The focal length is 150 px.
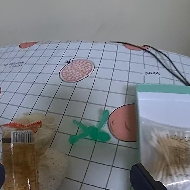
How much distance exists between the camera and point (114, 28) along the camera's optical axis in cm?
39.1

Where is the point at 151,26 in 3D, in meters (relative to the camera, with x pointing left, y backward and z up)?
(-0.153, -0.357, 0.181)

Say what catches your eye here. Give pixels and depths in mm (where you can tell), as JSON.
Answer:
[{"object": "white tablecloth", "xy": [88, 180], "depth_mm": 160}, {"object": "green plastic toy", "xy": [89, 134], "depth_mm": 195}, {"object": "clear snack packet", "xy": [20, 167]}, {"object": "cream mesh cloth", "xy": [54, 167]}]

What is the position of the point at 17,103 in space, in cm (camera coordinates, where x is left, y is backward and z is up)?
(13.7, -24.8, -1.3)

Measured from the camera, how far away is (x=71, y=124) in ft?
0.702

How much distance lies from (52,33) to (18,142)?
399 millimetres

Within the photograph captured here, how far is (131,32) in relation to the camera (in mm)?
385

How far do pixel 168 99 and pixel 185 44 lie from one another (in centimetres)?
24.2

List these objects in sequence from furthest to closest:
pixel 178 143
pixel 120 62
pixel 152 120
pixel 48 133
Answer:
pixel 120 62, pixel 152 120, pixel 48 133, pixel 178 143

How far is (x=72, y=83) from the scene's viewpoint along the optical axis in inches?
10.59

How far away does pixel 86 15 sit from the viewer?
0.381 m

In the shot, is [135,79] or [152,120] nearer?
[152,120]

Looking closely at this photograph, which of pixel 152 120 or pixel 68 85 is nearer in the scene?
pixel 152 120

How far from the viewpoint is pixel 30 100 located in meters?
0.250

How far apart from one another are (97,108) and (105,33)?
26.6 centimetres

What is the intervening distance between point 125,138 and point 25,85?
21.2 cm

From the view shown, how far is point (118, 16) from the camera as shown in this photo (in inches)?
14.26

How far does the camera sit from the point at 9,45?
414 millimetres
